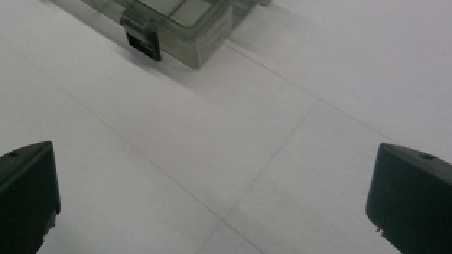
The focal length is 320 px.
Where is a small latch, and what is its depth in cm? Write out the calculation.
Pixel: (142, 35)
Edge pixels: (121, 23), (160, 47)
Apparent size = sqrt((160 - 121)^2 + (47 - 23)^2) = 46 px
True size: about 2.8 cm
Distance = focal length * true size / apparent size = 320 * 2.8 / 46 = 19.5 cm
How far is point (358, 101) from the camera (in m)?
0.18
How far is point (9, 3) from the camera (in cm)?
25.8
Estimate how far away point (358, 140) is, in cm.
17.5
